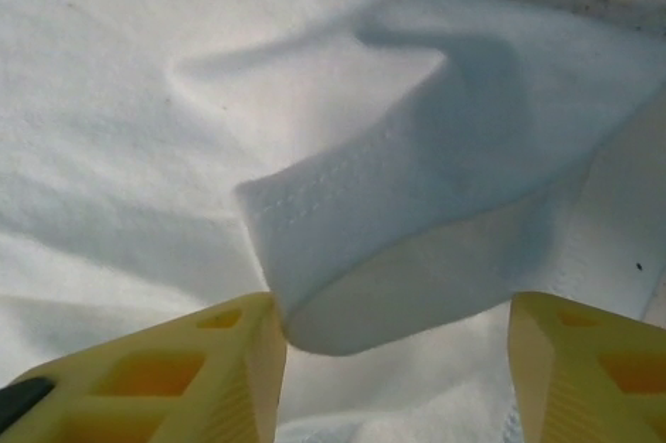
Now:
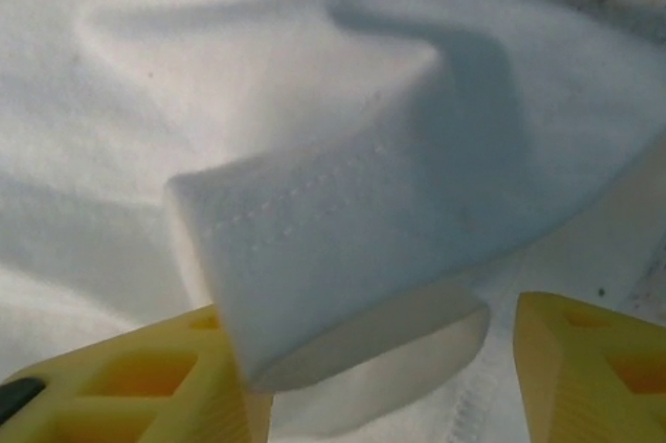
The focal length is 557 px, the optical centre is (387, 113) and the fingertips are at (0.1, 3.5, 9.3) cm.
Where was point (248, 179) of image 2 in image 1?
[290, 172]
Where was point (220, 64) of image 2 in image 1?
[277, 92]
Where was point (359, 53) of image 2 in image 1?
[383, 66]
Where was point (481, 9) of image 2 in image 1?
[484, 19]
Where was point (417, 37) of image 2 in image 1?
[430, 47]
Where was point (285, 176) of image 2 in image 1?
[317, 166]
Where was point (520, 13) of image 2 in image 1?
[519, 18]
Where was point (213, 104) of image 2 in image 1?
[274, 125]
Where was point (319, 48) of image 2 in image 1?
[352, 68]
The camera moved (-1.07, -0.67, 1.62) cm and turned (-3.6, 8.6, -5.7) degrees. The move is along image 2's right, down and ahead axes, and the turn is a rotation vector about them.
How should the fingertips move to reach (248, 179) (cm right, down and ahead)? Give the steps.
Match in image 1: (290, 172)
Lens distortion: small
Corrected for the turn = (290, 172) rotated by (3.6, -8.6, 5.7) degrees = (198, 124)
Disparity in y = 124 − 179 = -55 px
Pixels from centre = 124 − 113 = 11 px
Depth = (focal length × move down − pixels from centre × move ahead) ÷ disparity = (557 × (-0.67) − 11 × 1.62) ÷ (-55) = (-373.19 − 17.82) ÷ (-55) = -391.01 ÷ (-55) = 7.1 cm
Right of the camera = (x − centre x) × depth ÷ focal length = (248 − 387) × 7.1 ÷ 557 = -1.8 cm
Down from the camera = (y − centre y) × depth ÷ focal length = (179 − 113) × 7.1 ÷ 557 = 0.8 cm
Offset = (right, down, depth) − fingertips = (-1.8, 0.8, 7.1) − (0.1, 3.5, 9.3) = (-1.9, -2.7, -2.2) cm
Between the fingers? no
